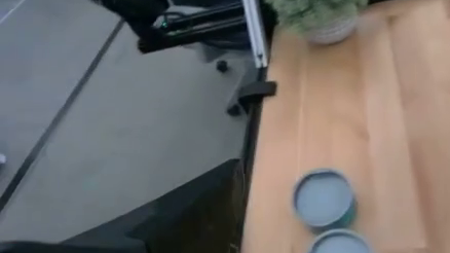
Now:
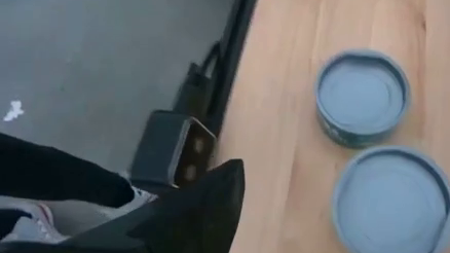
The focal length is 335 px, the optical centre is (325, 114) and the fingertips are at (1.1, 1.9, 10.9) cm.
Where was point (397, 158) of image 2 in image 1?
[341, 238]
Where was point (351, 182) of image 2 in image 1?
out of view
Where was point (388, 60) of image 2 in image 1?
[334, 171]
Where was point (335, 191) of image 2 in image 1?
out of view
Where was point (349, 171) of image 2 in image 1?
[310, 251]
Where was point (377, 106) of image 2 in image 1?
[334, 203]
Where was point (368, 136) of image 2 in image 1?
[330, 226]
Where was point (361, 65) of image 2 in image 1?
[320, 178]
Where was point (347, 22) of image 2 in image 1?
[315, 147]
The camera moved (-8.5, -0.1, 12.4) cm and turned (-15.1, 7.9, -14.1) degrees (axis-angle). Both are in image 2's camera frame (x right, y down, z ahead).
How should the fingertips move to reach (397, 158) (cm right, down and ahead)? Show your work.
Same point in image 1: (341, 238)
Lens distortion: small
Corrected for the turn = (341, 238) rotated by (15.1, -7.9, 14.1) degrees = (277, 140)
Disparity in x = 277 − 397 = -120 px
Pixels from centre = 277 − 325 = -48 px
Depth = (focal length × move right − pixels from centre × move ahead) ÷ disparity = (335 × (-8.5) − (-48) × 12.4) ÷ (-120) = (-2847.5 − (-595.2)) ÷ (-120) = -2252.3 ÷ (-120) = 18.8 cm
Right of the camera = (x − centre x) × depth ÷ focal length = (397 − 325) × 18.8 ÷ 335 = 4.0 cm
Down from the camera = (y − centre y) × depth ÷ focal length = (158 − 114) × 18.8 ÷ 335 = 2.5 cm
From the fingertips = (right, down, depth) − fingertips = (4.0, 2.5, 18.8) − (1.1, 1.9, 10.9) = (2.9, 0.6, 7.9) cm
Between the fingers? no
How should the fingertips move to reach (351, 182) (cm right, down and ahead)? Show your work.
Same point in image 1: out of view, so can't triangulate
Estimated depth ≈ 18.0 cm
Right of the camera = (x − centre x) × depth ÷ focal length = (351 − 325) × 18.0 ÷ 335 = 1.4 cm
Down from the camera = (y − centre y) × depth ÷ focal length = (182 − 114) × 18.0 ÷ 335 = 3.7 cm
From the fingertips = (right, down, depth) − fingertips = (1.4, 3.7, 18.0) − (1.1, 1.9, 10.9) = (0.3, 1.8, 7.1) cm
Between the fingers? no
